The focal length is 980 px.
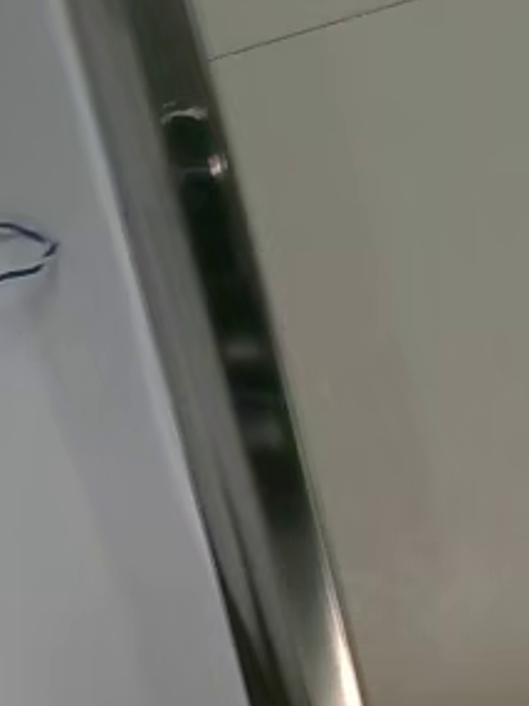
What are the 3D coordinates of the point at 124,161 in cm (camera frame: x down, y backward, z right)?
(-3.8, -20.3, -2.9)

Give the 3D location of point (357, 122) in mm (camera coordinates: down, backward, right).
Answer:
(-47, -215, 19)

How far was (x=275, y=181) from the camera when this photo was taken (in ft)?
0.70

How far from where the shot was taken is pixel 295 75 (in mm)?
212

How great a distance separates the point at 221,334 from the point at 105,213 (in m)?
0.04

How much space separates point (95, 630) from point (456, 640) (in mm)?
87

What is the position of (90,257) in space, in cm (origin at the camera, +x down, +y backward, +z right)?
(-2.0, -20.8, -3.7)

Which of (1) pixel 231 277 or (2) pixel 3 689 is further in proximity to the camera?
(2) pixel 3 689

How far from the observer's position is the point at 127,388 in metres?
0.21

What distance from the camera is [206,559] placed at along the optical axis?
0.22 metres

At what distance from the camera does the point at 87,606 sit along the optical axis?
219 mm

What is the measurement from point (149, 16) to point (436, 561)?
135mm

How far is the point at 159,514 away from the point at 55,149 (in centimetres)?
8.2

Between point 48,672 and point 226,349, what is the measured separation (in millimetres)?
94

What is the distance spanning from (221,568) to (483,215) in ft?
0.31

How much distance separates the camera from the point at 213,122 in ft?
0.59

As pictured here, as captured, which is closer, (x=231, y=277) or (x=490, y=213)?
(x=231, y=277)

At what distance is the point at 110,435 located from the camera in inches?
8.42

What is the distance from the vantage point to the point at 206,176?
18.2cm

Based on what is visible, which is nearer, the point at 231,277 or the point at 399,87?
the point at 231,277

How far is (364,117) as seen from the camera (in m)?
0.21
